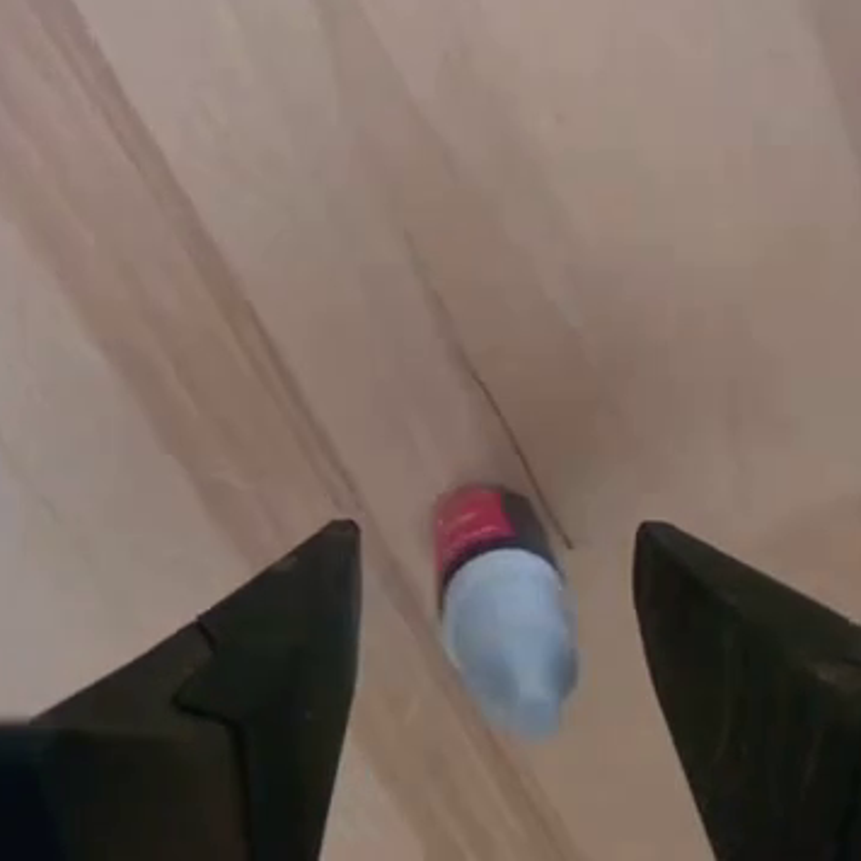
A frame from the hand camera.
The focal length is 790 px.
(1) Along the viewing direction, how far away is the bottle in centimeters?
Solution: Roughly 9.8 cm.
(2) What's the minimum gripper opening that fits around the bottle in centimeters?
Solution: Roughly 1.7 cm.
